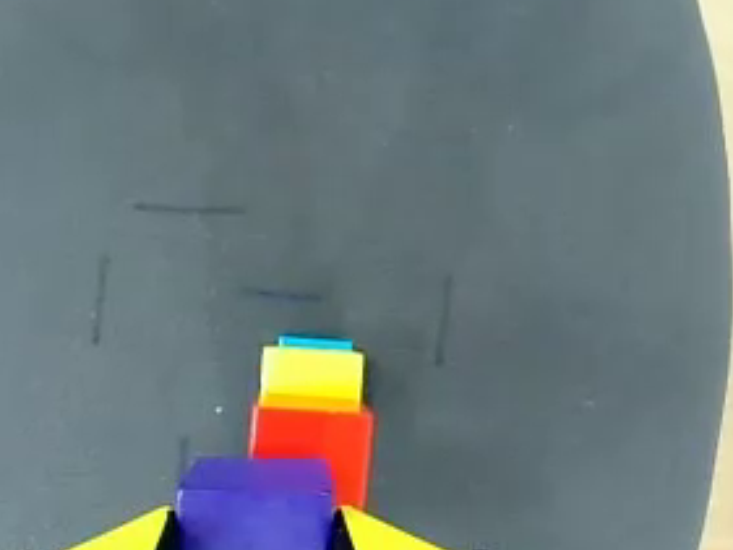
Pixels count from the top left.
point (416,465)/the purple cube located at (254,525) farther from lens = point (416,465)
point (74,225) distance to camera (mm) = 243
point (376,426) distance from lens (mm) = 249
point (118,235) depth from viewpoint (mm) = 245
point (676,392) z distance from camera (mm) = 269
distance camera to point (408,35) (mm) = 274
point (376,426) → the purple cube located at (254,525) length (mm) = 161
